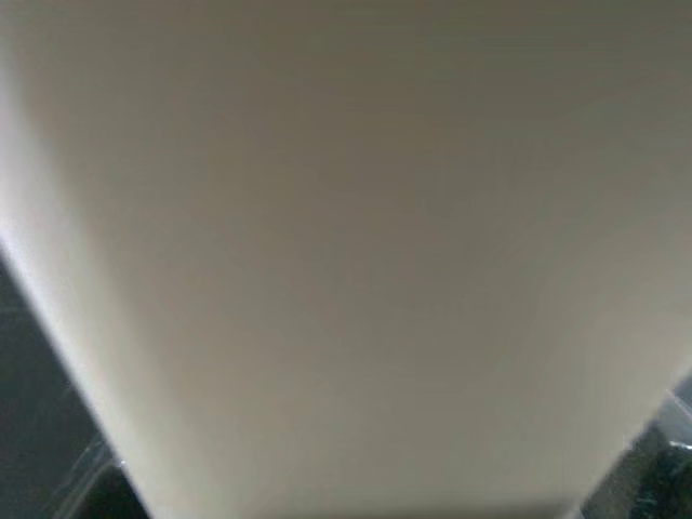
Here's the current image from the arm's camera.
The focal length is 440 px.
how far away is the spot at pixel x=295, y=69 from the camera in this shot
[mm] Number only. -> 45
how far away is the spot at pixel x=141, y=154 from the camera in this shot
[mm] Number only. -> 40
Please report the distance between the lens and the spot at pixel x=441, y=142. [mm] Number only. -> 47
